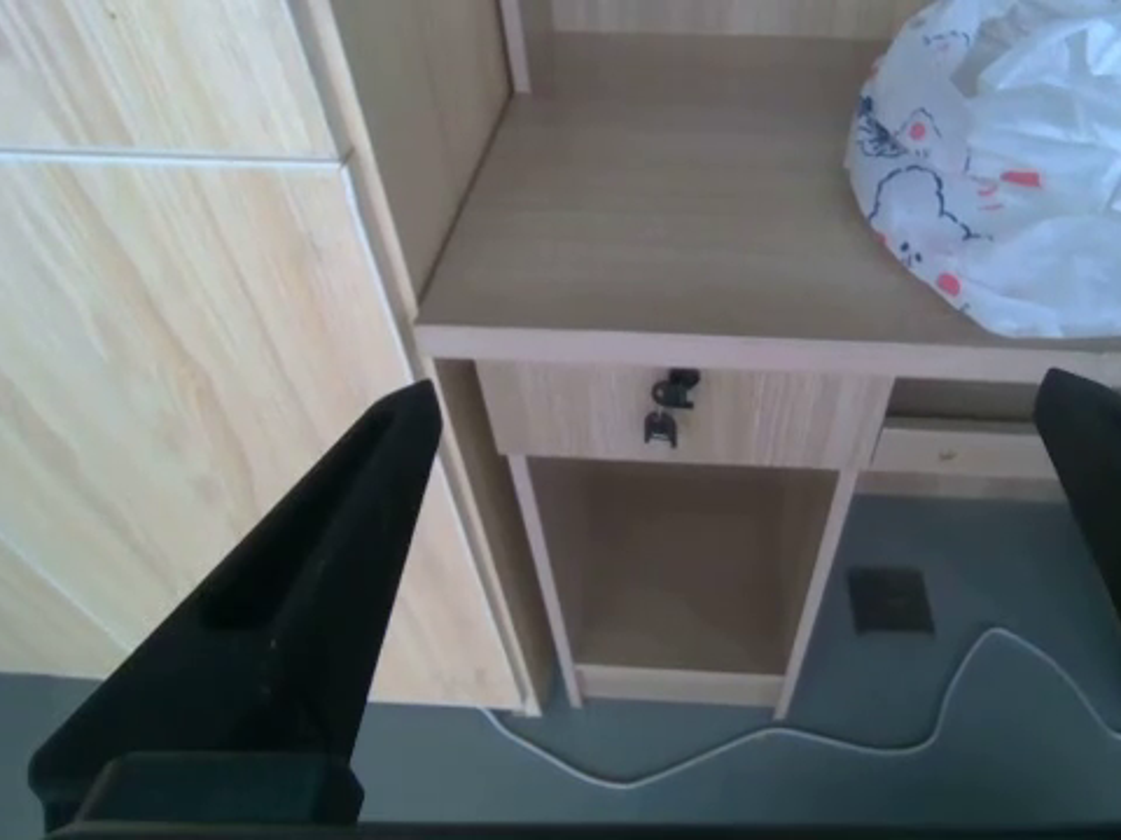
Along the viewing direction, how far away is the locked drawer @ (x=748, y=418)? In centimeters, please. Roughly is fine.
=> 53 centimeters
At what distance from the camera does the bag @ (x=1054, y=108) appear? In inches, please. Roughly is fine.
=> 15 inches
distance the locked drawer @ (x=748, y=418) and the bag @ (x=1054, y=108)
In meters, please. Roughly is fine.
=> 0.25 meters
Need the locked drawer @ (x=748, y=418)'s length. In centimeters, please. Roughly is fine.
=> 27 centimeters
